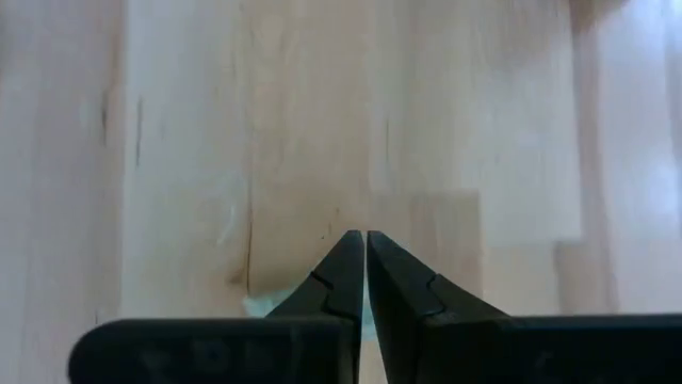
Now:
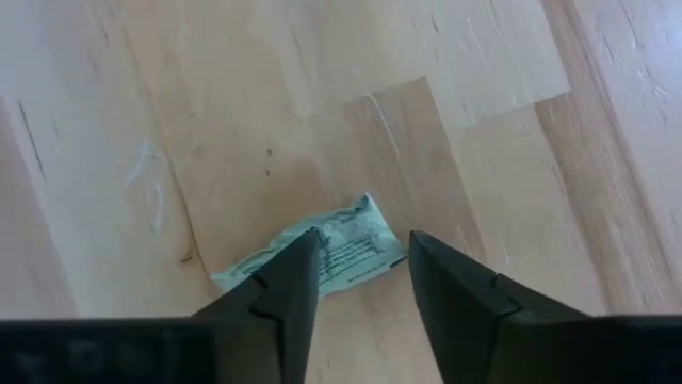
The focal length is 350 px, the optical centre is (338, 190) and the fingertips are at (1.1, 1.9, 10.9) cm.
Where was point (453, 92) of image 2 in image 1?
[497, 213]
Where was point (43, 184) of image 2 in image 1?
[134, 177]
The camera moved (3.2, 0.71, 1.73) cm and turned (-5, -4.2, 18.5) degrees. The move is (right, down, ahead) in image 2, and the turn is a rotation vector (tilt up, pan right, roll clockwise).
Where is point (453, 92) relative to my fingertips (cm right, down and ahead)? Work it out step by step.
Match in image 1: (497, 213)
Lens distortion: small
Corrected for the turn = (497, 213) rotated by (5, 4.2, -18.5) degrees = (524, 125)
Disparity in x = 524 - 453 = 71 px
Pixels from centre = 524 - 338 = 186 px
Depth = (focal length * move right - pixels from centre * move ahead) / disparity = (350 * 3.2 - 186 * 1.73) / 71 = (1120 - 321.78) / 71 = 798.22 / 71 = 11.2 cm
Right of the camera = (x - centre x) * depth / focal length = (453 - 338) * 11.2 / 350 = 3.7 cm
Down from the camera = (y - centre y) * depth / focal length = (92 - 190) * 11.2 / 350 = -3.1 cm
From the fingertips = (right, down, depth) - fingertips = (3.7, -3.1, 11.2) - (1.1, 1.9, 10.9) = (2.6, -5.0, 0.3) cm
Between the fingers? no
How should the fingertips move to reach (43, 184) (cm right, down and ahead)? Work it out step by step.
Match in image 1: (134, 177)
Lens distortion: small
Corrected for the turn = (134, 177) rotated by (5, 4.2, -18.5) degrees = (168, 207)
Disparity in x = 168 - 43 = 125 px
Pixels from centre = 168 - 338 = -170 px
Depth = (focal length * move right - pixels from centre * move ahead) / disparity = (350 * 3.2 - (-170) * 1.73) / 125 = (1120 - (-294.1)) / 125 = 1414.1 / 125 = 11.3 cm
Right of the camera: about -9.7 cm
Down from the camera: about -0.2 cm
From the fingertips = (right, down, depth) - fingertips = (-9.7, -0.2, 11.3) - (1.1, 1.9, 10.9) = (-10.8, -2.1, 0.4) cm
Between the fingers? no
